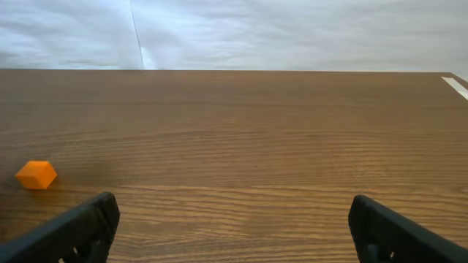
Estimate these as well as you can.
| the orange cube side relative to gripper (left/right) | Left |
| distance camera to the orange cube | 296 millimeters |
